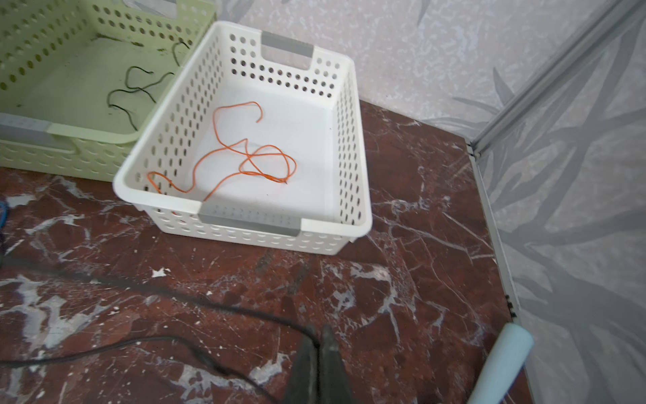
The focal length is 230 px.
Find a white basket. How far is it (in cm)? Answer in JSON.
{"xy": [175, 115], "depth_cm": 23.6}
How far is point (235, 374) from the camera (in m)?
0.196
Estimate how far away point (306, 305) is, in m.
0.238
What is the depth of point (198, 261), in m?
0.236
